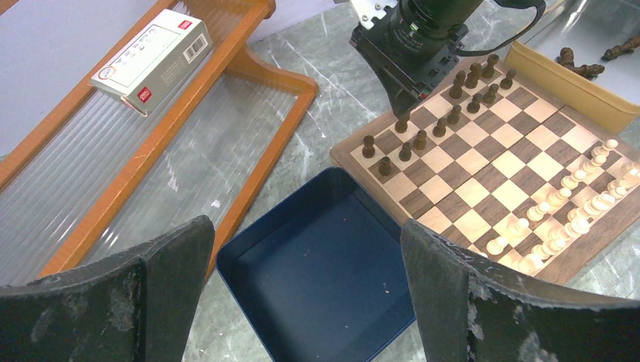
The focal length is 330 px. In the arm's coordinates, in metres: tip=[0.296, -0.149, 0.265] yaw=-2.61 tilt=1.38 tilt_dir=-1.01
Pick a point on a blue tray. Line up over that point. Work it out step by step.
Blue tray: pixel (312, 267)
Spot straight below the gripper: (338, 303)
Offset right in the picture ≈ -0.032 m
Offset up in the picture ≈ 0.041 m
Picture right, in the arm's axes = (cos(yaw), sin(yaw)) = (cos(-2.61), sin(-2.61)) = (-0.862, -0.507)
Picture up, in the arm's axes = (-sin(yaw), cos(yaw)) = (0.507, -0.862)
Move = offset right × picture right + offset up × picture up = -0.032 × (-0.862, -0.507) + 0.041 × (0.507, -0.862) = (0.048, -0.019) m
Target = tip + move = (0.296, -0.149) + (0.048, -0.019) = (0.344, -0.168) m
Distance to move = √(0.048² + (-0.019)²) = 0.052 m
Lined up before the move (within 0.02 m)? 0.052 ≥ 0.02, so no
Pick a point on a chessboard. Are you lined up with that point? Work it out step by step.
Chessboard: pixel (503, 181)
Spot straight below the gripper: (338, 303)
Offset right in the picture ≈ 0.201 m
Offset up in the picture ≈ 0.133 m
Picture right, in the arm's axes = (cos(yaw), sin(yaw)) = (cos(-2.61), sin(-2.61)) = (-0.862, -0.507)
Picture up, in the arm's axes = (-sin(yaw), cos(yaw)) = (0.507, -0.862)
Move = offset right × picture right + offset up × picture up = 0.201 × (-0.862, -0.507) + 0.133 × (0.507, -0.862) = (-0.106, -0.217) m
Target = tip + move = (0.296, -0.149) + (-0.106, -0.217) = (0.190, -0.366) m
Distance to move = √((-0.106)² + (-0.217)²) = 0.242 m
Lined up (within 0.02 m)? 0.242 ≥ 0.02, so no
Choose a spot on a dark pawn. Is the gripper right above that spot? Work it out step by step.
Dark pawn: pixel (367, 150)
Spot straight below the gripper: (338, 303)
Offset right in the picture ≈ 0.042 m
Offset up in the picture ≈ 0.180 m
Picture right, in the arm's axes = (cos(yaw), sin(yaw)) = (cos(-2.61), sin(-2.61)) = (-0.862, -0.507)
Picture up, in the arm's axes = (-sin(yaw), cos(yaw)) = (0.507, -0.862)
Move = offset right × picture right + offset up × picture up = 0.042 × (-0.862, -0.507) + 0.180 × (0.507, -0.862) = (0.055, -0.176) m
Target = tip + move = (0.296, -0.149) + (0.055, -0.176) = (0.351, -0.325) m
Distance to move = √(0.055² + (-0.176)²) = 0.184 m
Lined up (within 0.02 m)? 0.184 ≥ 0.02, so no
